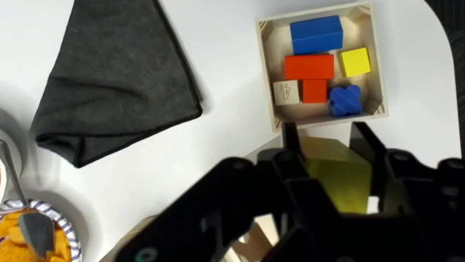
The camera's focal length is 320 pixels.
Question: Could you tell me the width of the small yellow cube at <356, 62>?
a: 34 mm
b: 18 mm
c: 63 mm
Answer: a

